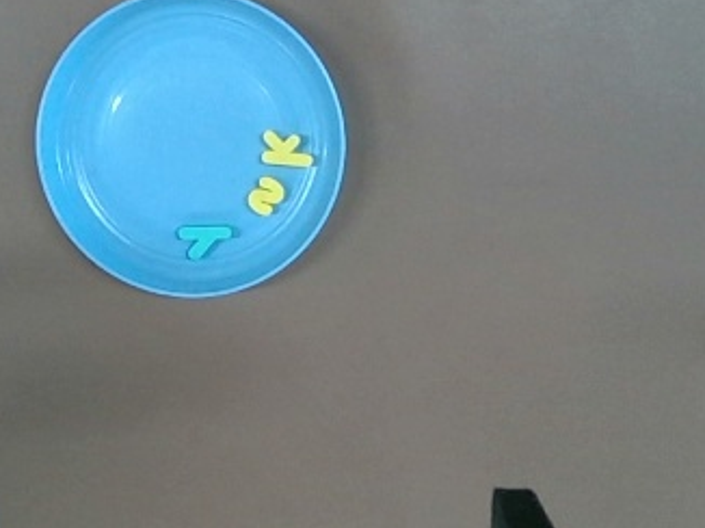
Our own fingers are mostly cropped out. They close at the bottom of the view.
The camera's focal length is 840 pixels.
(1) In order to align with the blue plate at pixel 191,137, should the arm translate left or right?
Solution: left
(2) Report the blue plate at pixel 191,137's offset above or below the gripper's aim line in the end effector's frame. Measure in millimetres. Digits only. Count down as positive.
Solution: -63
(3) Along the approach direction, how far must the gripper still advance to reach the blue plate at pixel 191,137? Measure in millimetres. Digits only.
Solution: 397
